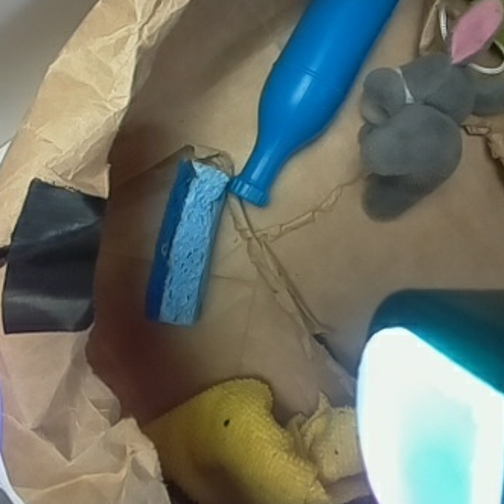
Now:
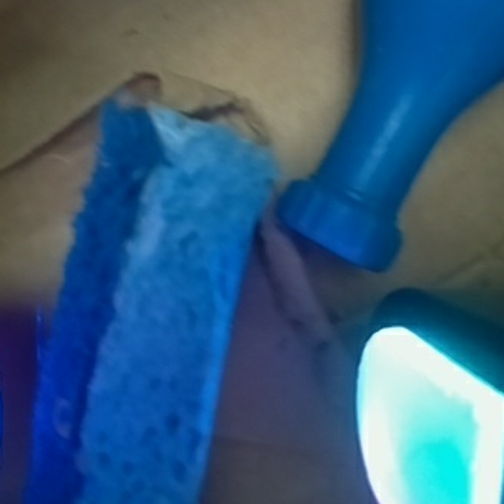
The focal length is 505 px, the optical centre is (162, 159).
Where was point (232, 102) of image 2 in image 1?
[219, 153]
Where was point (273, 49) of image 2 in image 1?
[236, 130]
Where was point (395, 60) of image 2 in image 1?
[268, 143]
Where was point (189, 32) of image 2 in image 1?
[204, 123]
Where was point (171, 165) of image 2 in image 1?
[197, 177]
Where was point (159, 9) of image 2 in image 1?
[192, 114]
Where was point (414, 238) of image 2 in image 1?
[287, 202]
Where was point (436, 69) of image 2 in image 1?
[281, 146]
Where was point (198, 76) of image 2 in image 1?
[207, 140]
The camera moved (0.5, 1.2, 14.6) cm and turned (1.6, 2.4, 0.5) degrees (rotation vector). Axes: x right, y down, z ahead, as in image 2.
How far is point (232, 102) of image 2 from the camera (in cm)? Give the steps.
Same point in image 1: (219, 153)
Lens distortion: small
Corrected for the turn = (219, 153) rotated by (-1.6, -2.4, -0.5) degrees = (198, 167)
Parallax in y = 167 - 102 = 65 px
Pixels from centre = 167 - 159 = 8 px
Depth = (focal length × move down - pixels from centre × move ahead) / parallax = (505 × 1.2 - 8 × 14.6) / 65 = (606 - 116.8) / 65 = 489.2 / 65 = 7.5 cm
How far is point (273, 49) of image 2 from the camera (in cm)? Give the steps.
Same point in image 1: (236, 130)
Lens distortion: small
Corrected for the turn = (236, 130) rotated by (-1.6, -2.4, -0.5) degrees = (214, 144)
Parallax in y = 144 - 49 = 95 px
Pixels from centre = 144 - 159 = -15 px
Depth = (focal length × move down - pixels from centre × move ahead) / parallax = (505 × 1.2 - (-15) × 14.6) / 95 = (606 - (-219)) / 95 = 825 / 95 = 8.7 cm
